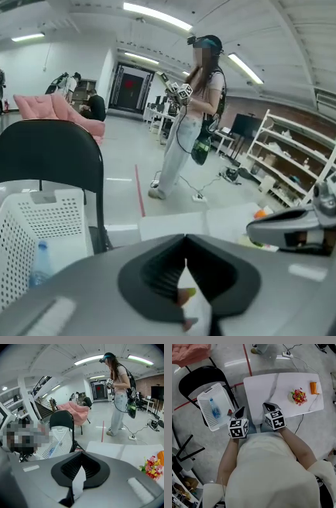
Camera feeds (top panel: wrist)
**Please tell me whether the person seen at x=187, y=118 or the surface at x=253, y=162 is farther from the camera.**
surface at x=253, y=162

**Camera-to-surface at x=185, y=208 range (metres)?**
1.22

**Find the real distance, not the image one, between the person seen at x=187, y=118 and the surface at x=185, y=208. Use metres.**
0.92

**Checking: how far is the surface at x=137, y=176 from my camera right now (metres)?**
1.52

**Depth to the surface at x=237, y=173, please. Use metres.**
2.34

